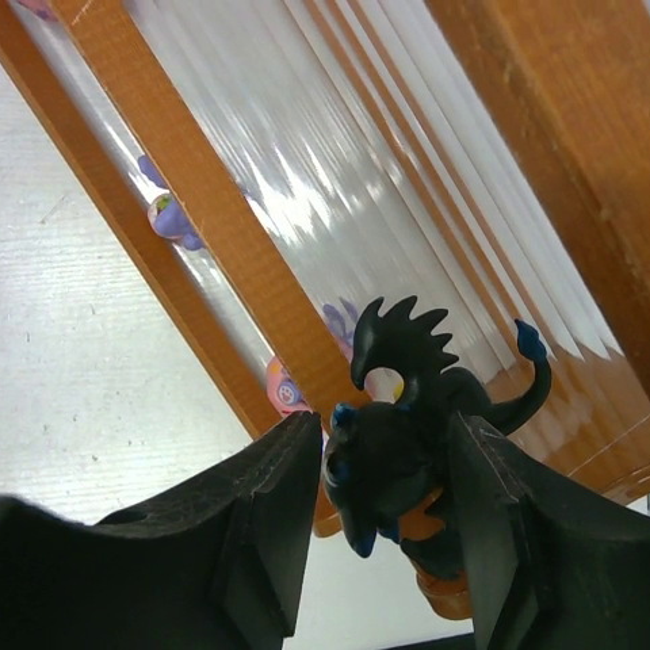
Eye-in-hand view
Q: How far ahead along the tool axis is the white slats at pixel 404,163 from the TCP?
A: 0.221 meters
Q: For alignment with the white slats at pixel 404,163, would you move the gripper left or right?
A: Right
Q: Determine the left-right offset of the black winged toy at pixel 404,435 from the fingertips.
A: 0.008 meters to the right
